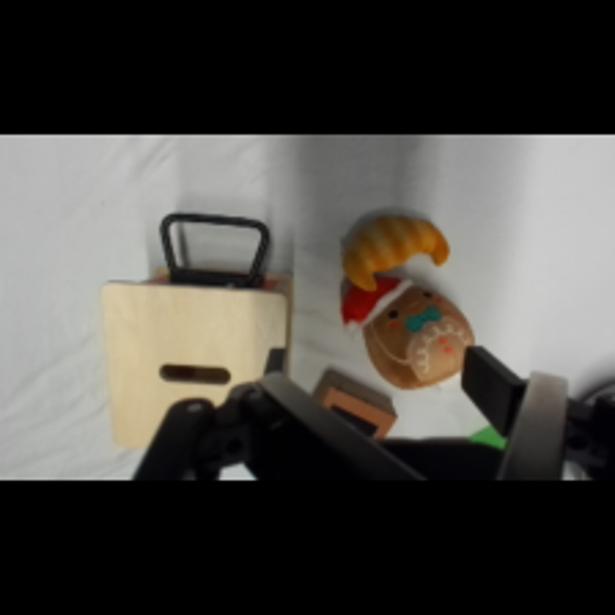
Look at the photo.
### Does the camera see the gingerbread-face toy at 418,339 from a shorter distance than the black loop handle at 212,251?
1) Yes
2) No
1

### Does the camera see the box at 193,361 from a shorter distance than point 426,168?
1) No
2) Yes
2

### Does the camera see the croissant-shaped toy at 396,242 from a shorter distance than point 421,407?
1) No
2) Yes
2

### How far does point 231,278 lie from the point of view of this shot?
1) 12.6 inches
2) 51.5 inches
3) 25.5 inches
1

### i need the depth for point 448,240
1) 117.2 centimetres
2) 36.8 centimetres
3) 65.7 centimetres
2

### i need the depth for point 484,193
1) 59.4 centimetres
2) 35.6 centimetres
2

